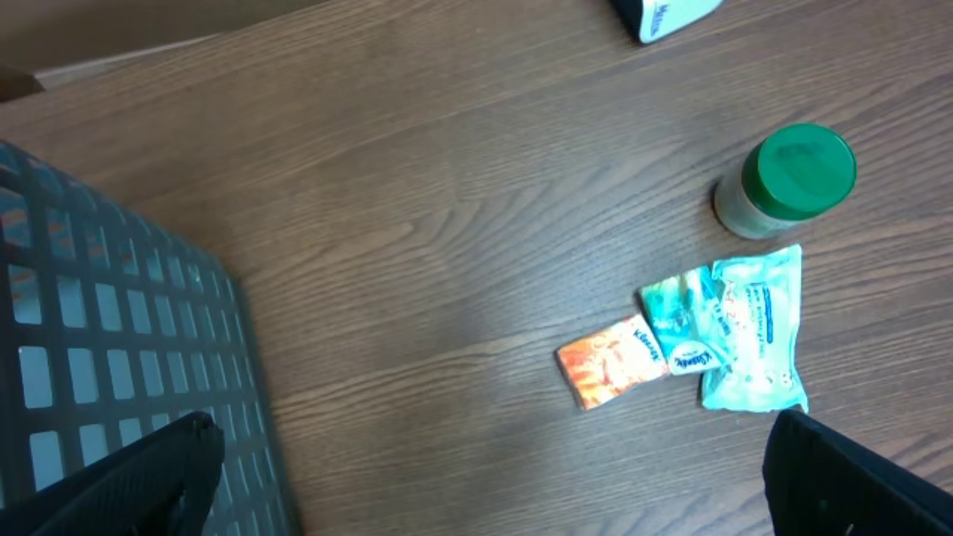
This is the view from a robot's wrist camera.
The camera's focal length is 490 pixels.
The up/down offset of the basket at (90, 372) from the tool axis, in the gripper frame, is 69 mm down.
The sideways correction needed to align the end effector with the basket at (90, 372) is 179 mm left.
